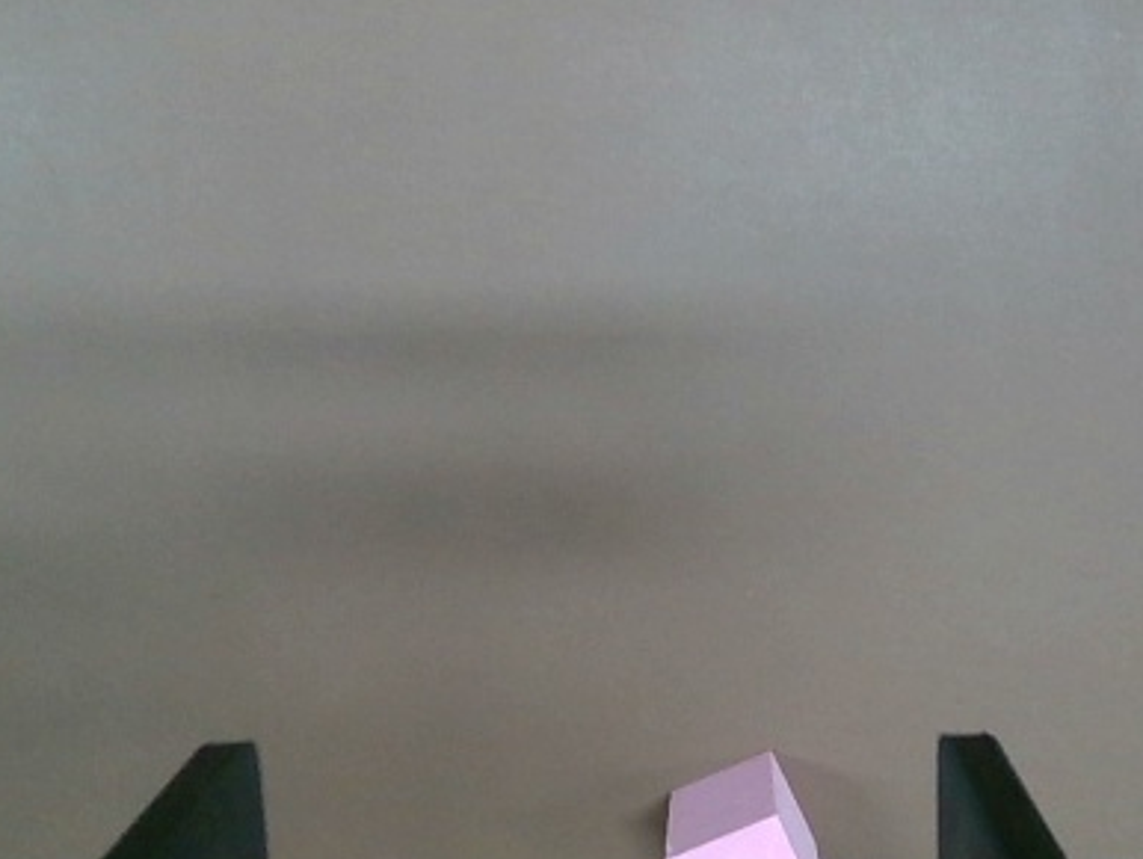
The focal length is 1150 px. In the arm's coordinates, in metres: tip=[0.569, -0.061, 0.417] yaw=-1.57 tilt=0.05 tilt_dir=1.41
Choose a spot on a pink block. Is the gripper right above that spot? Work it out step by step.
Pink block: pixel (741, 851)
Spot straight below the gripper: (694, 359)
Gap right in the image ~ 0.023 m
Gap up in the image ~ -0.228 m
Image right, in the arm's axes = (cos(yaw), sin(yaw)) = (cos(-1.57), sin(-1.57)) = (0.001, -1.000)
Image up, in the arm's axes = (-sin(yaw), cos(yaw)) = (1.000, 0.001)
Move = gap right * image right + gap up * image up = 0.023 * (0.001, -1.000) + (-0.228) * (1.000, 0.001) = (-0.228, -0.023) m
Goal = tip + move = (0.569, -0.061) + (-0.228, -0.023) = (0.341, -0.084) m
Distance to move = sqrt((-0.228)**2 + (-0.023)**2) = 0.229 m
Lined up (within 0.02 m)? 0.229 >= 0.02, so no
